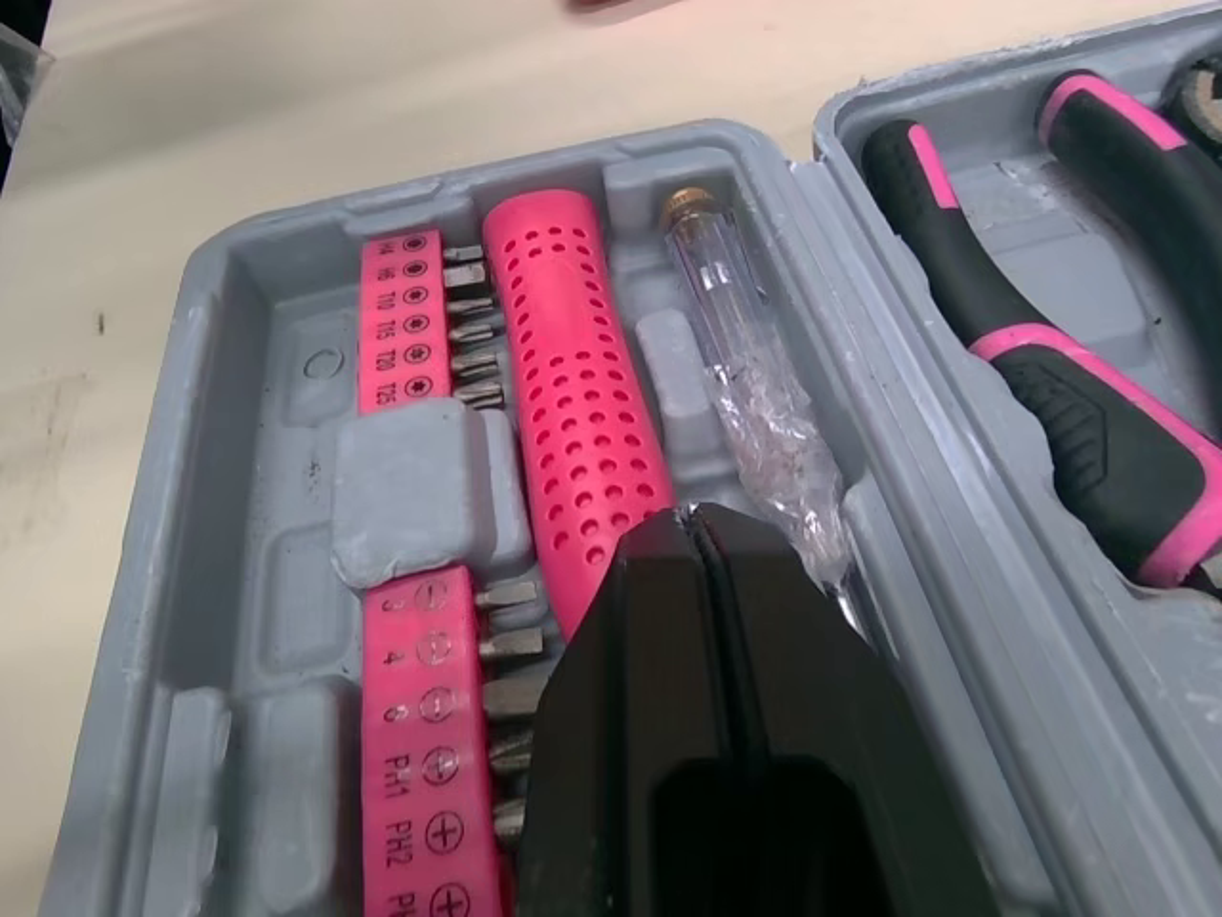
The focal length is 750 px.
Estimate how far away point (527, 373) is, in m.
0.127
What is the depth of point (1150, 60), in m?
0.153
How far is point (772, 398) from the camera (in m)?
0.121
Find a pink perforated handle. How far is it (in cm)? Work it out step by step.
Pixel: (596, 467)
Opposite edges: (520, 419), (642, 398)
Span in the image = √((642 − 520)² + (419 − 398)²) = 124 px
Physical span ≈ 2.0 cm
Depth = focal length × physical span / span in the image = 750 × 2.0 / 124 = 12.1 cm
